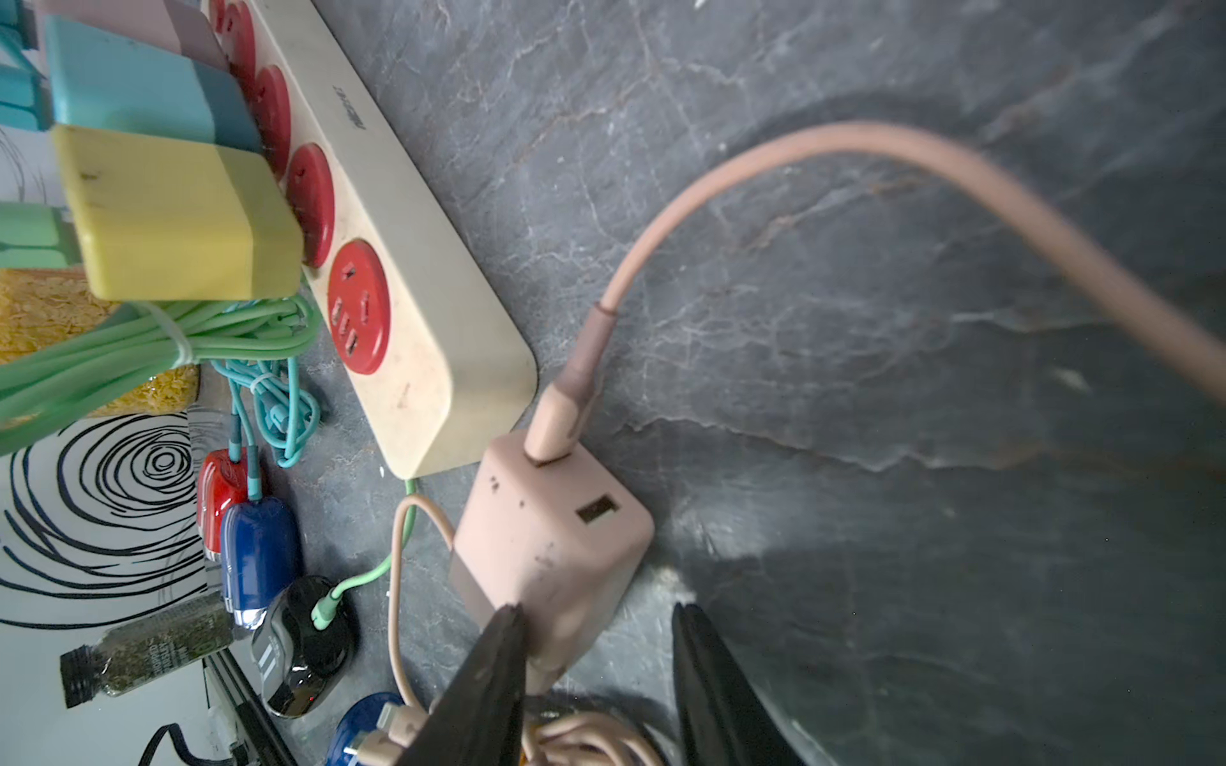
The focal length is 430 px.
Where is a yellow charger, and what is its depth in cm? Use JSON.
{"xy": [189, 230], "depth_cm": 11.0}
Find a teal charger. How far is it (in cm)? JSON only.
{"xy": [125, 86], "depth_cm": 12.2}
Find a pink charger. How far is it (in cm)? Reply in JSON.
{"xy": [168, 25], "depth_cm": 15.1}
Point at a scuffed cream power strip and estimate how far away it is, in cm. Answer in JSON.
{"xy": [431, 349], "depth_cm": 10.6}
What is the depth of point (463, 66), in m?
0.13
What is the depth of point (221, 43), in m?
0.18
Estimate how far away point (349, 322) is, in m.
0.13
